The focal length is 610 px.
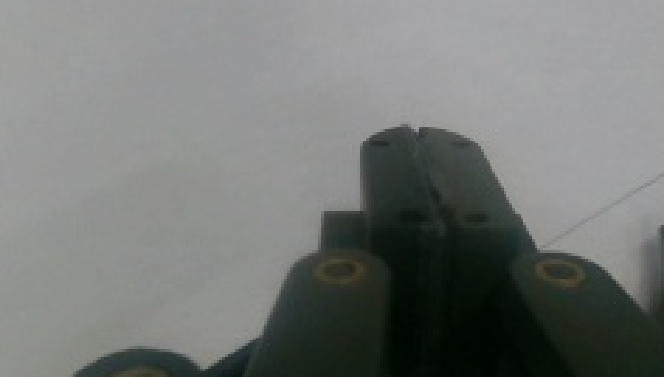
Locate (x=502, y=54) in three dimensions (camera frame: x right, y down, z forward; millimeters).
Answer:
(45, -35, 162)

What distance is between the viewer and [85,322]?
0.137m

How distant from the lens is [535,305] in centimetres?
7.2

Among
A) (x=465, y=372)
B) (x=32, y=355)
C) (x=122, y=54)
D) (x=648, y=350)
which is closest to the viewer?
(x=648, y=350)

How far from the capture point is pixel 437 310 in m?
0.085

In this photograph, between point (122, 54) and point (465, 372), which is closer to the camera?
point (465, 372)

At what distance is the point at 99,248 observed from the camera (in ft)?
0.465

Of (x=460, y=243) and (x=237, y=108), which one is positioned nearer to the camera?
(x=460, y=243)

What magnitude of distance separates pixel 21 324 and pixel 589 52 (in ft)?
0.511

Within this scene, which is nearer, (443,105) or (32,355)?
(32,355)

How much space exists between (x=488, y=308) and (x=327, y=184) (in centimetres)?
7.1

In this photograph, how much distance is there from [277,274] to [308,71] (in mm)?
52

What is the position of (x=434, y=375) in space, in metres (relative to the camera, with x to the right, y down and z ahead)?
(0.015, 0.028, 0.087)

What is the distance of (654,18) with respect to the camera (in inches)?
6.64

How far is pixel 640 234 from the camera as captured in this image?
0.493 ft

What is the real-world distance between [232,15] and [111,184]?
5.2cm

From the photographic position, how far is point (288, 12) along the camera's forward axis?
16.2 cm

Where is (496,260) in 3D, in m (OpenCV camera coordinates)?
(0.023, 0.010, 0.083)

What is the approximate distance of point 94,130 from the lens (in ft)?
0.491

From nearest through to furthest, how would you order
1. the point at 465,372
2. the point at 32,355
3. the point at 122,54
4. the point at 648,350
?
1. the point at 648,350
2. the point at 465,372
3. the point at 32,355
4. the point at 122,54

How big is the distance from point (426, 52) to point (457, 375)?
9.7 centimetres

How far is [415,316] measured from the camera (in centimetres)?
8.6
